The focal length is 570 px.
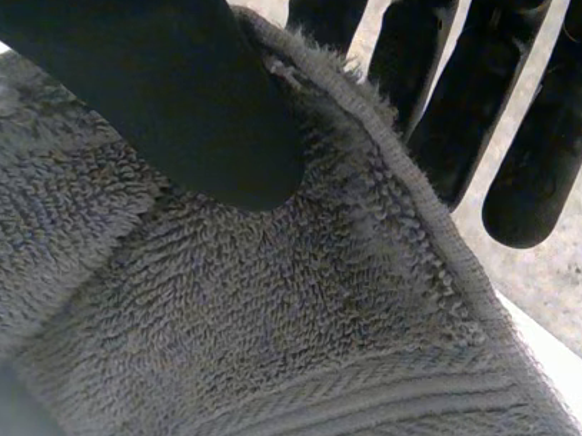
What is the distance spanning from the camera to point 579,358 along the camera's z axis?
23.65 inches

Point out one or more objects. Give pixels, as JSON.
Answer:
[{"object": "towel", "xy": [325, 393]}]

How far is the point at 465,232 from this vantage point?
66.7cm

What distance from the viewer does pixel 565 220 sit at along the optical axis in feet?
1.964

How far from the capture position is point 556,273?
60.8 cm

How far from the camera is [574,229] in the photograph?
0.594 m

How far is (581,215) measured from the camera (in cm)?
58.9
